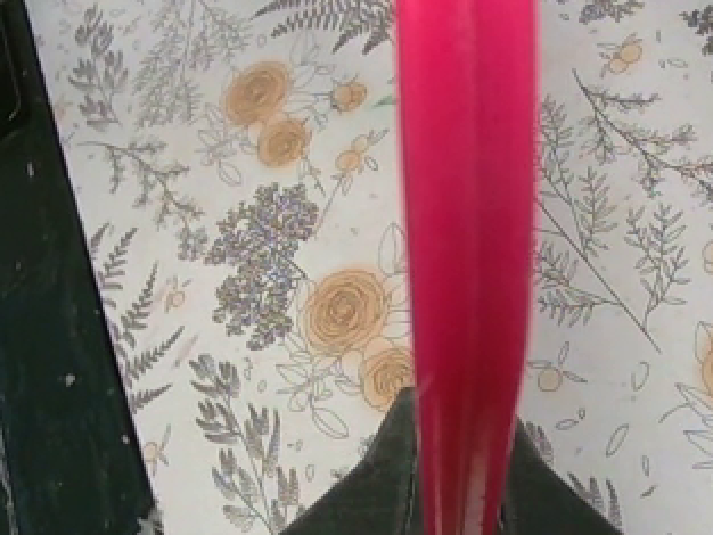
### Along the camera's depth axis, how much farther is the spot at (151, 196) than the spot at (431, 344) in cm?
40 centimetres.

### What distance is the spot at (231, 308) from the camera at in cm?
41 centimetres.

### Say the depth of the spot at (408, 351). Report lengths in cm.
36 centimetres.

### Depth reading at the spot at (35, 33) in cm?
59 centimetres.

